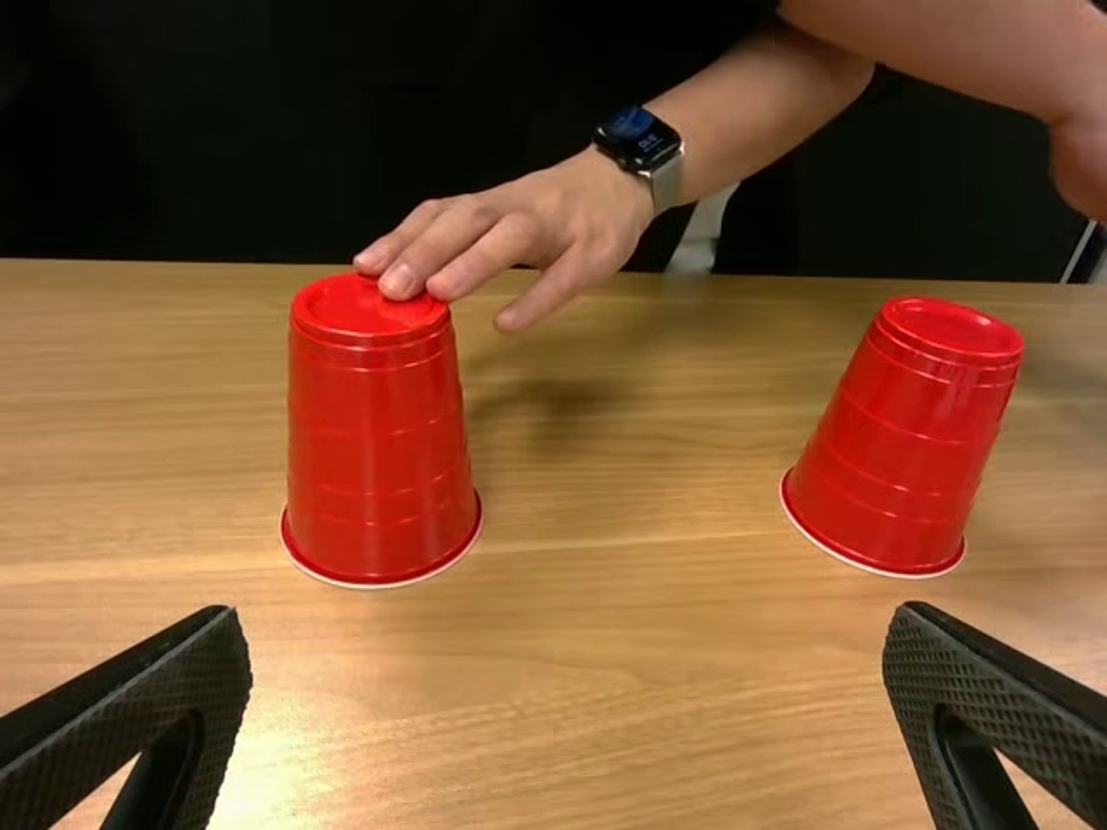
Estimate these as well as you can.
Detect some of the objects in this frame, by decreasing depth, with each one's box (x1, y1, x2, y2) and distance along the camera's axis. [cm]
black smartwatch: [593, 107, 683, 214], 36.4 cm
red plastic cup: [780, 297, 1024, 578], 31.5 cm
red plastic cup: [282, 273, 481, 588], 27.4 cm

